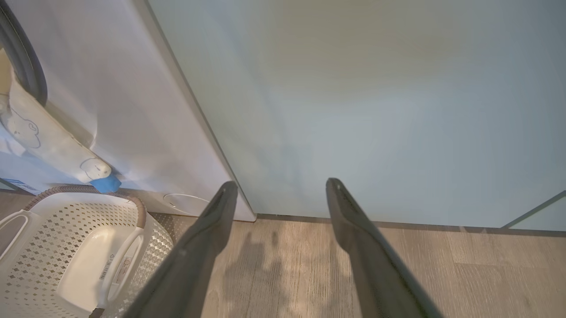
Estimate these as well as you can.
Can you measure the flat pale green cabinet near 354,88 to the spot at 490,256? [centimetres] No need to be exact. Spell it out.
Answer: forty-eight centimetres
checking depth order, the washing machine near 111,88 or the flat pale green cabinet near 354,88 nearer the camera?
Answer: the flat pale green cabinet
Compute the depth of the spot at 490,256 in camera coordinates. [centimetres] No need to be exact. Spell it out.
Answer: thirty-nine centimetres
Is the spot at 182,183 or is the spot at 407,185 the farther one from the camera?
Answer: the spot at 182,183
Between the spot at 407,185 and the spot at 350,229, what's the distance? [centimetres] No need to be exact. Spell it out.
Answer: twenty-four centimetres
